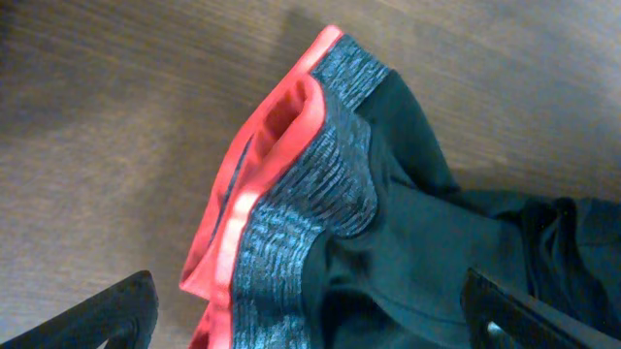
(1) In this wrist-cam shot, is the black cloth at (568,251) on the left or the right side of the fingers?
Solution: Right, I think.
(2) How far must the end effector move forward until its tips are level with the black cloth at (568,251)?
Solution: About 115 millimeters along the axis.
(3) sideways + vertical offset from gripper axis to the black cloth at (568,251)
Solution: Shift 193 millimeters right and 82 millimeters down.
